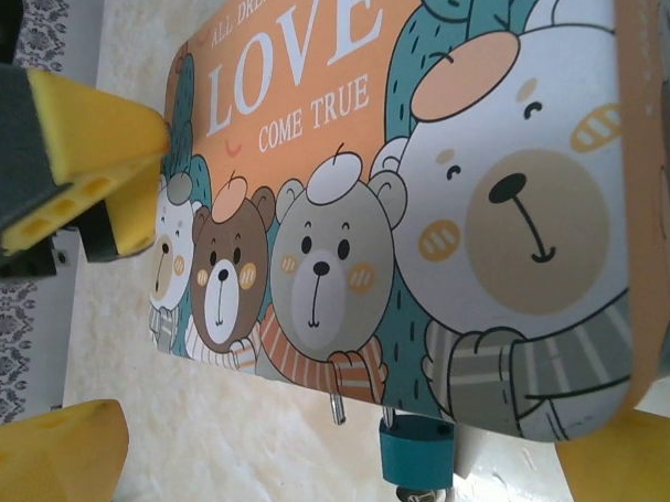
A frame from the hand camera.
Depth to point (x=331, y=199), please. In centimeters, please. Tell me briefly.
About 10.2cm from the camera.

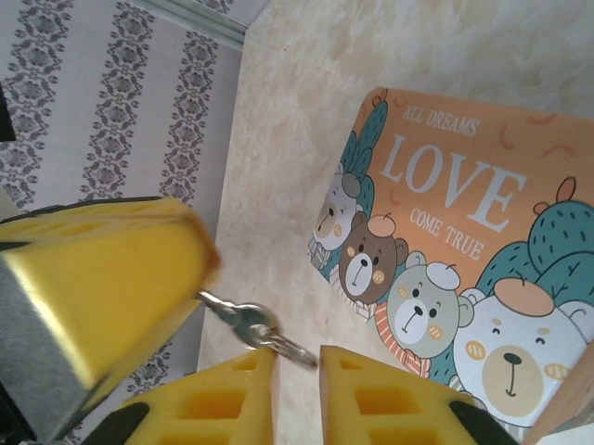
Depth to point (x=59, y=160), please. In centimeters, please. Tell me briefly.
About 63.6cm from the camera.

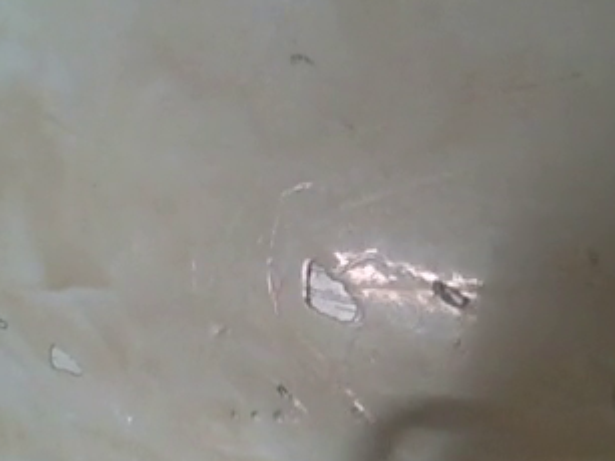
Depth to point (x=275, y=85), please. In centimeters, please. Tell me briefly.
About 9.1cm from the camera.

